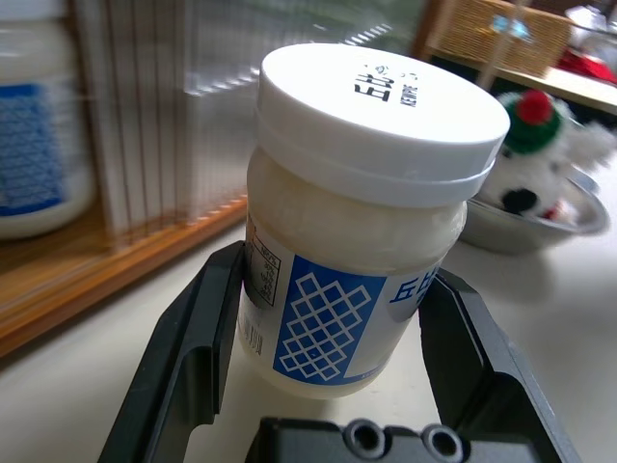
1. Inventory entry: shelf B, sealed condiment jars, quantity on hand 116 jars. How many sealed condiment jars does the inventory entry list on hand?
The entry lists 116 jars on hand.
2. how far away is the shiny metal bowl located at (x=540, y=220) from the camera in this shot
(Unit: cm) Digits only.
22.8
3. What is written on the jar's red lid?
The lid is white, with Japanese lettering.
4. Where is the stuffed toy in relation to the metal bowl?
The stuffed toy is in the metal bowl.
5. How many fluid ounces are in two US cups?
There are 16 US fluid ounces in two US cups.
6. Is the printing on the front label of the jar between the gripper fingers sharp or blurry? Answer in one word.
Sharp
